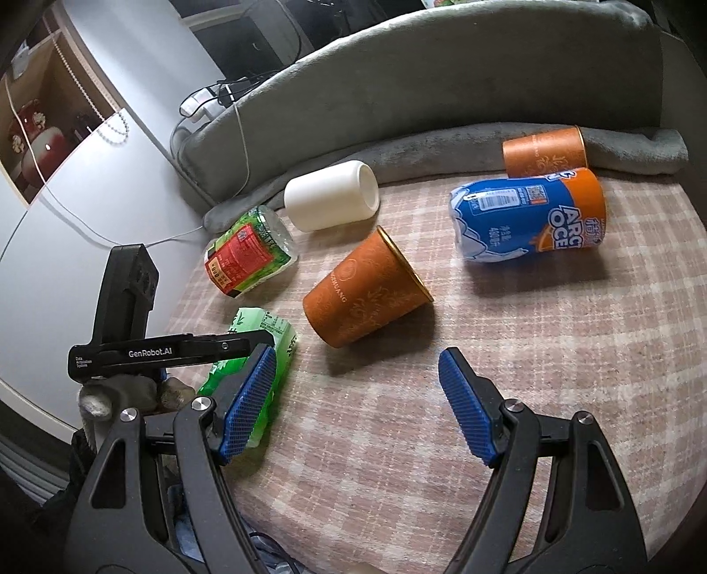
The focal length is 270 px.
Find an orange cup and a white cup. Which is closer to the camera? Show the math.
Orange cup: at (374, 288), depth ≈ 18.2 cm
White cup: at (340, 194), depth ≈ 28.2 cm
Comparison: 18.2 < 28.2
Answer: orange cup
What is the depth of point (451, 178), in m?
0.297
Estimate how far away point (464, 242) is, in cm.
18.3
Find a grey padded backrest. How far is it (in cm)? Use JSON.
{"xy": [469, 72], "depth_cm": 21.6}
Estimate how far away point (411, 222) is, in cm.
28.4
